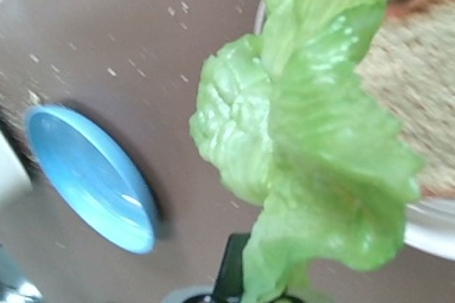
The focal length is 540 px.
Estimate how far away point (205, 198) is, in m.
0.51
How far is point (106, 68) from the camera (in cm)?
48.4
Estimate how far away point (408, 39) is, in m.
0.25
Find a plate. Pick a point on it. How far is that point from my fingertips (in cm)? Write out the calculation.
Where the fingertips would meet: pixel (260, 267), depth ~ 16.4 cm
Plate: pixel (84, 163), depth ~ 61.8 cm
Forward = object depth - fingertip depth = 61.8 - 16.4 = 45.4 cm
Right of the fingertips ~ -23.3 cm
Down from the fingertips ~ 4.6 cm
Total distance = sqrt(forward**2 + right**2 + down**2) = sqrt(45.4**2 + (-23.3)**2 + 4.6**2) = 51.2 cm
